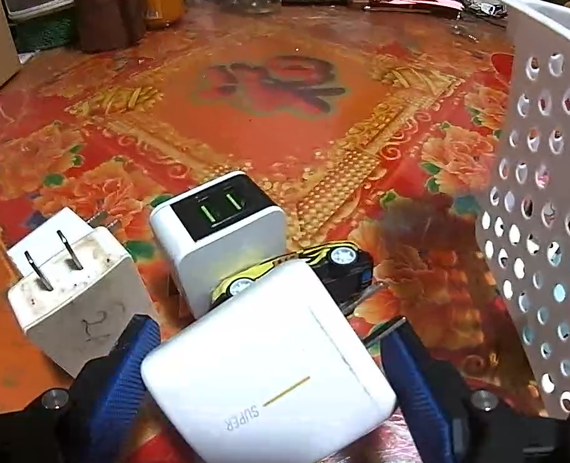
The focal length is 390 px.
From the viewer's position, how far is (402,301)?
17.0cm

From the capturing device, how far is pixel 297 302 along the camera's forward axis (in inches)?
3.60

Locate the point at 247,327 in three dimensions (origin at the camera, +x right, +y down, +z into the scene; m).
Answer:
(-0.009, 0.023, 0.089)

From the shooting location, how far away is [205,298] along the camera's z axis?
0.488 feet

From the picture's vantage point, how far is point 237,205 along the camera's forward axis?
0.145 meters

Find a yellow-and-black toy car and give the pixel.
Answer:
[317,262]

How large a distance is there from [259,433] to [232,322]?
1.08 inches

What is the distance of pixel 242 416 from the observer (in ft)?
0.265

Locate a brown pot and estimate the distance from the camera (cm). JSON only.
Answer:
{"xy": [102, 4], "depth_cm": 35.9}

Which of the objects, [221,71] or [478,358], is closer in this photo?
[478,358]

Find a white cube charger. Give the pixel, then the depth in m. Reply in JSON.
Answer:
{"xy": [274, 377], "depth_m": 0.085}

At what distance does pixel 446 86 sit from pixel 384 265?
0.227m

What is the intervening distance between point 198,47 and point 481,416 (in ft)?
1.375

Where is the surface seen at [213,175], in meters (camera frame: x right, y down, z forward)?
(-0.044, -0.034, 0.232)

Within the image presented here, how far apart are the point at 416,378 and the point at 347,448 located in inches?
2.60

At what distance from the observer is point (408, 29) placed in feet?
1.410

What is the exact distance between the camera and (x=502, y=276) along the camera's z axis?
0.517 ft

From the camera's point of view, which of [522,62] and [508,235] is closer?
[522,62]

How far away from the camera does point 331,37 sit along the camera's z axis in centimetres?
39.7

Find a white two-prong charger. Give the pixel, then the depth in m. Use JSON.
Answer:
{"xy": [74, 289], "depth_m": 0.114}
